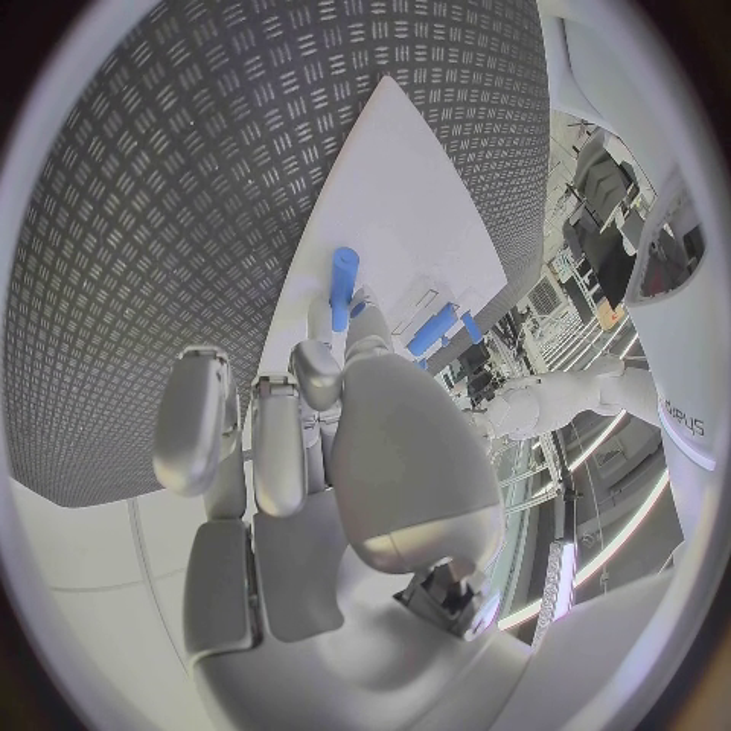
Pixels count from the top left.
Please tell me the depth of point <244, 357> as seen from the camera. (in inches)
approximately 5 in
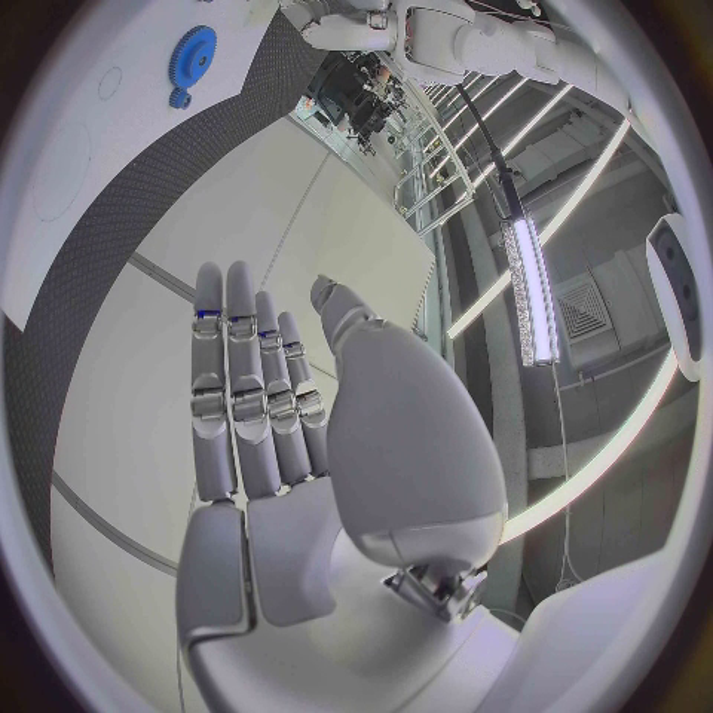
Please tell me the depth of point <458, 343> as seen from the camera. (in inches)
approximately 83 in
